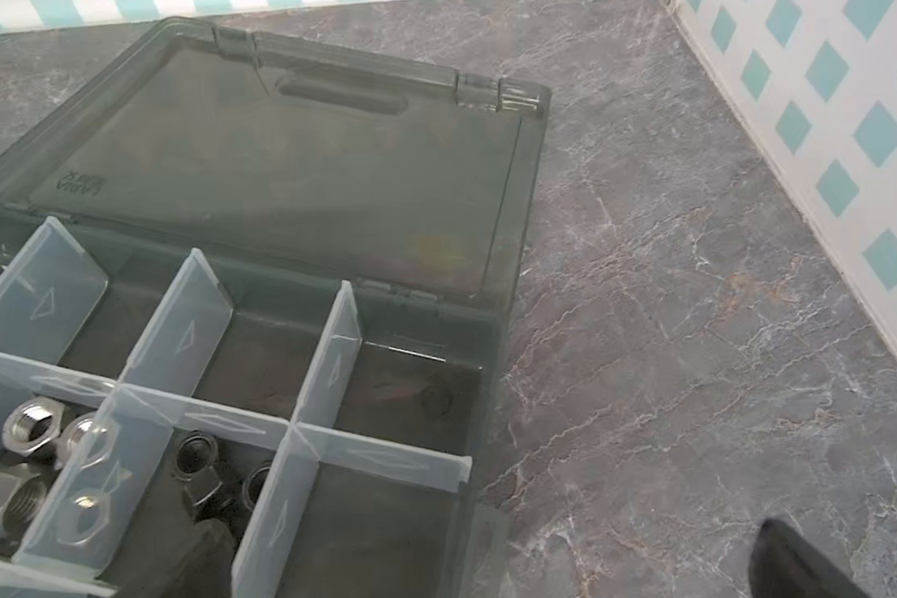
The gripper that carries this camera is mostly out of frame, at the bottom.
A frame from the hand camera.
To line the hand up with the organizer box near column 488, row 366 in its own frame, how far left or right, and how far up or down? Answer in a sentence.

To center the organizer box near column 488, row 366 on the tool axis, the gripper moves 0.003 metres left and 0.077 metres down.

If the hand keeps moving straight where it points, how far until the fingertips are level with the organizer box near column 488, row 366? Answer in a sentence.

The approach depth from the fingertips to the organizer box near column 488, row 366 is about 0.155 metres.

